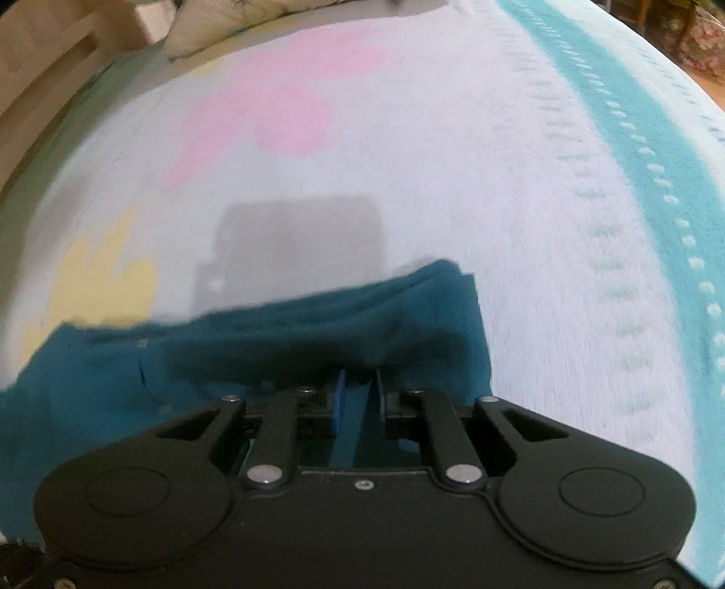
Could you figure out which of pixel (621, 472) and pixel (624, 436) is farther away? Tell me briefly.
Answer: As for pixel (621, 472) and pixel (624, 436), the farther away is pixel (624, 436).
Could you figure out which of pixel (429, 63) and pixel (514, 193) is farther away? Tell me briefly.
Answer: As for pixel (429, 63) and pixel (514, 193), the farther away is pixel (429, 63).
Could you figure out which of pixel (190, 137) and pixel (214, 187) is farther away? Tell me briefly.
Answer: As for pixel (190, 137) and pixel (214, 187), the farther away is pixel (190, 137).
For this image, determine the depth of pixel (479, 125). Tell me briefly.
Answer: Seen from the camera, pixel (479, 125) lies at a depth of 6.7 inches.
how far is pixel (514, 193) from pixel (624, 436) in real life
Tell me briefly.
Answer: Taking depth into account, pixel (624, 436) and pixel (514, 193) are 4.7 inches apart.
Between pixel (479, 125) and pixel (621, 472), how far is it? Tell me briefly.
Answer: From pixel (621, 472) to pixel (479, 125) it is 7.3 inches.
